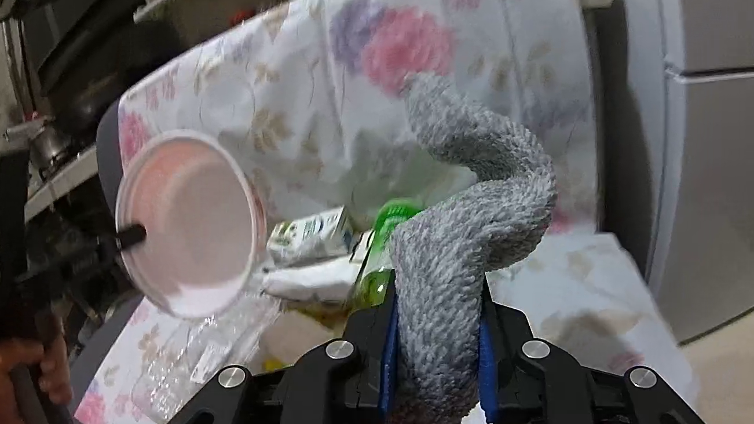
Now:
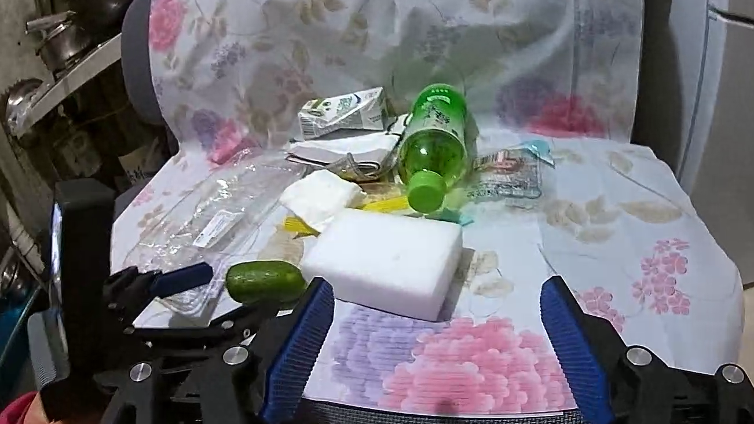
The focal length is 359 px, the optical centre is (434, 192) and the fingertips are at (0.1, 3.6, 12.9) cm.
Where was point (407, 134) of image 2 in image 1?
[366, 269]
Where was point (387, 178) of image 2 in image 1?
[352, 309]
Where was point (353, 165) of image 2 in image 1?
[319, 305]
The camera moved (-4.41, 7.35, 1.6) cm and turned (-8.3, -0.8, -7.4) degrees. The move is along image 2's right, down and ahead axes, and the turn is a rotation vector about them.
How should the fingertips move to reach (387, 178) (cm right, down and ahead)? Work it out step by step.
Same point in image 1: (352, 309)
Lens distortion: too large to triangulate
Depth ~ 36.3 cm
Right of the camera = (x - centre x) * depth / focal length = (387 - 434) * 36.3 / 359 = -4.8 cm
Down from the camera = (y - centre y) * depth / focal length = (178 - 192) * 36.3 / 359 = -1.4 cm
From the fingertips = (right, down, depth) - fingertips = (-4.8, -1.4, 36.3) - (0.1, 3.6, 12.9) = (-4.9, -5.0, 23.4) cm
Would the fingertips close on that exact spot? no
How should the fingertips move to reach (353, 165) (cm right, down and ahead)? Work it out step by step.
Same point in image 1: (319, 305)
Lens distortion: too large to triangulate
Depth ~ 33.6 cm
Right of the camera ~ -7.8 cm
Down from the camera ~ -2.5 cm
From the fingertips = (right, down, depth) - fingertips = (-7.8, -2.5, 33.6) - (0.1, 3.6, 12.9) = (-7.9, -6.1, 20.7) cm
Would the fingertips close on that exact spot? no
